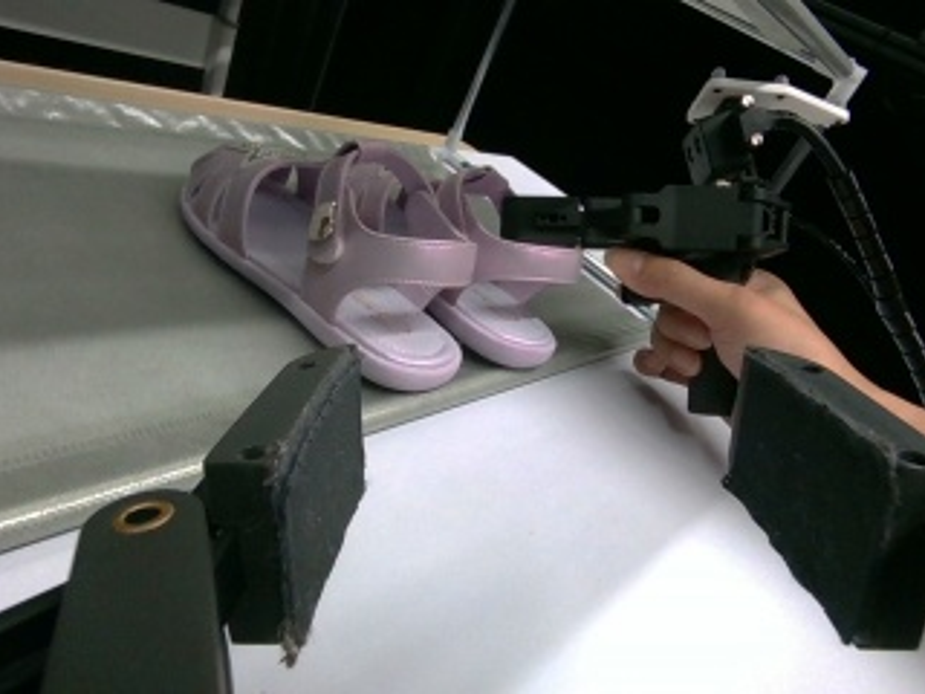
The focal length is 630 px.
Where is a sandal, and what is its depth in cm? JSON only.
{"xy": [356, 276], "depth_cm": 23.3}
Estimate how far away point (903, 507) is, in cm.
6.8
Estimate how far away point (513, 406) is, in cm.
28.8
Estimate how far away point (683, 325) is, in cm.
31.1
